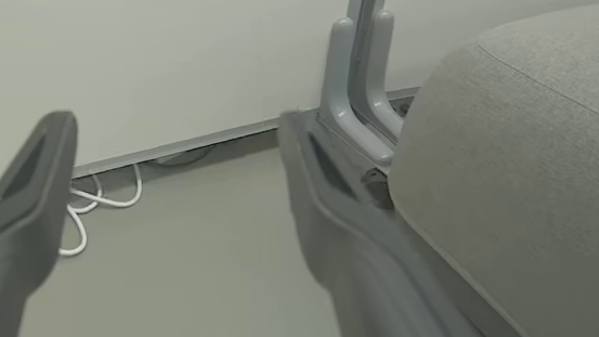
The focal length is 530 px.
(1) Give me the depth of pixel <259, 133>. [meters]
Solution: Depth: 0.976 meters.
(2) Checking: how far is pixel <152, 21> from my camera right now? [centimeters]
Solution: I'd say 65.6 centimeters.
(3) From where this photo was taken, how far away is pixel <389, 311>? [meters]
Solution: Roughly 0.069 meters from the viewpoint.
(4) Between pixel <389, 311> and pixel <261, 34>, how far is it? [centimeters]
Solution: Around 72.9 centimeters, point to point.
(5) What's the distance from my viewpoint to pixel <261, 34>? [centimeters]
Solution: 76.3 centimeters or so.
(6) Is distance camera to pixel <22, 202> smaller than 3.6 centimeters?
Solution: No.
